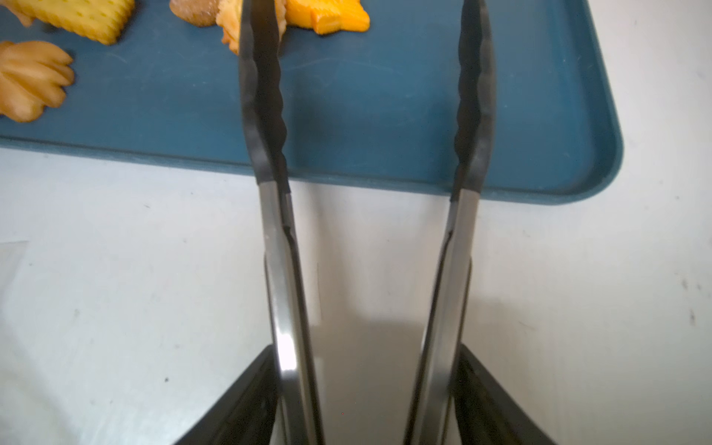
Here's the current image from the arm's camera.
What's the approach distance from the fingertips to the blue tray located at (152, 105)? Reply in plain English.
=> In the gripper's forward direction, the gap from the tips to the blue tray located at (152, 105) measures 83 mm.
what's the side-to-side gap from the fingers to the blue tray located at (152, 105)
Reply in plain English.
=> I need to move sideways to line up with the blue tray located at (152, 105), and the move is 115 mm to the left.
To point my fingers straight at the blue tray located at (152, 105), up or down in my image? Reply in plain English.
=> Pointing the TCP at the blue tray located at (152, 105) means moving it in the image up.
